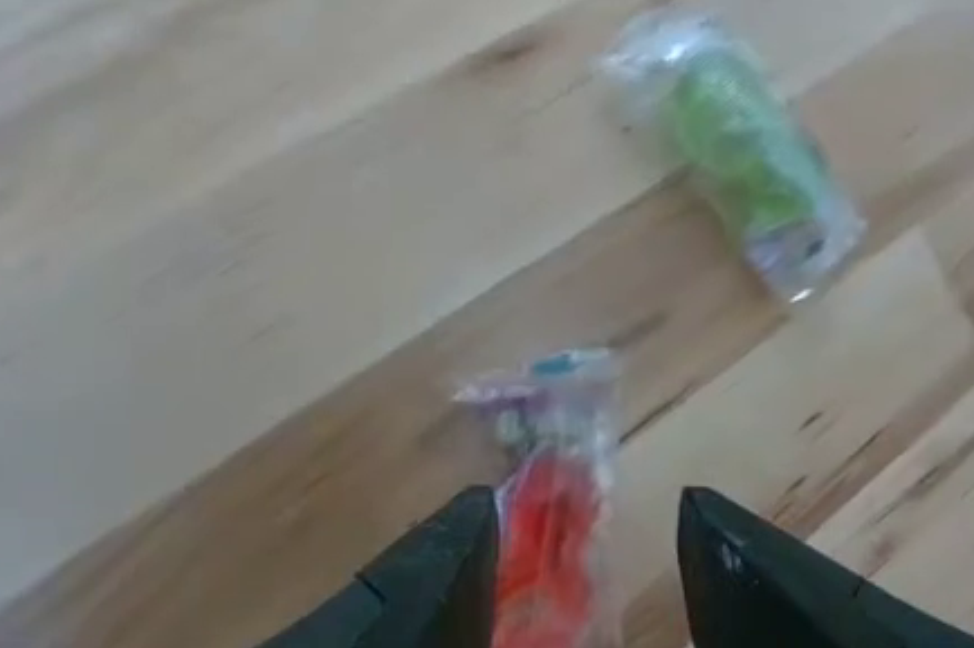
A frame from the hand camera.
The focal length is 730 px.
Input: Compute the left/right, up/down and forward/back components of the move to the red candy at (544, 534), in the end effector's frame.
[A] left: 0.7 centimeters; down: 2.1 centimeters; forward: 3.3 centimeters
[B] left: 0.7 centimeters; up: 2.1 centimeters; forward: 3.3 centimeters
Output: [A] left: 0.7 centimeters; down: 2.1 centimeters; forward: 3.3 centimeters
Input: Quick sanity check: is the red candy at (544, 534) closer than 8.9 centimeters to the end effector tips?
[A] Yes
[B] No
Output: [A] Yes
